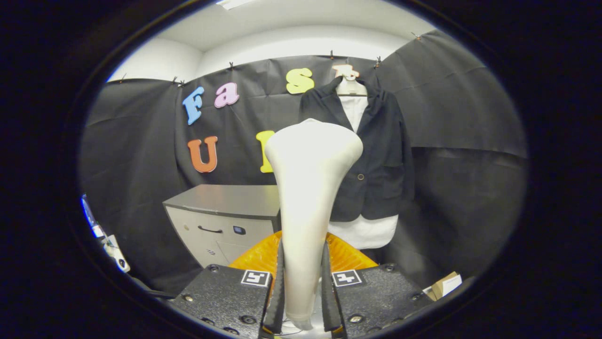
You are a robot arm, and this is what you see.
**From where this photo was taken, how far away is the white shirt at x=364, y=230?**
The distance from the camera to the white shirt at x=364, y=230 is 544 mm.

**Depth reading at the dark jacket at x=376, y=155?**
From the viewpoint of this photo, the dark jacket at x=376, y=155 is 537 mm away.

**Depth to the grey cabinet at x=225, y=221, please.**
Along the camera's viewing axis, the grey cabinet at x=225, y=221 is 427 mm out.

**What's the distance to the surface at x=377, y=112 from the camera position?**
The surface at x=377, y=112 has a depth from the camera of 511 mm.

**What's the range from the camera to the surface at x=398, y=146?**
The depth of the surface at x=398, y=146 is 521 mm.

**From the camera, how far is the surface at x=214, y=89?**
The depth of the surface at x=214, y=89 is 867 mm.

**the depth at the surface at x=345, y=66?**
The distance between the lens and the surface at x=345, y=66 is 809 mm.

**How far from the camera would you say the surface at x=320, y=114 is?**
From the viewpoint of this photo, the surface at x=320, y=114 is 549 mm away.

